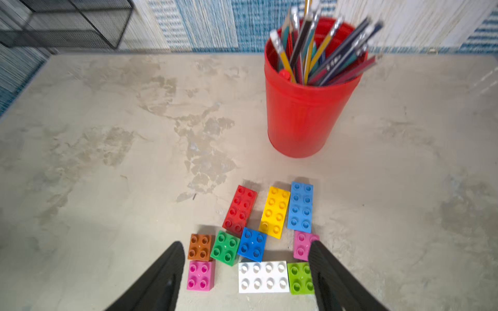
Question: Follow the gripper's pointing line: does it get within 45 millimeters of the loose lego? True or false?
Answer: False

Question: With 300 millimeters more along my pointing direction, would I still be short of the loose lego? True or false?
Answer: False

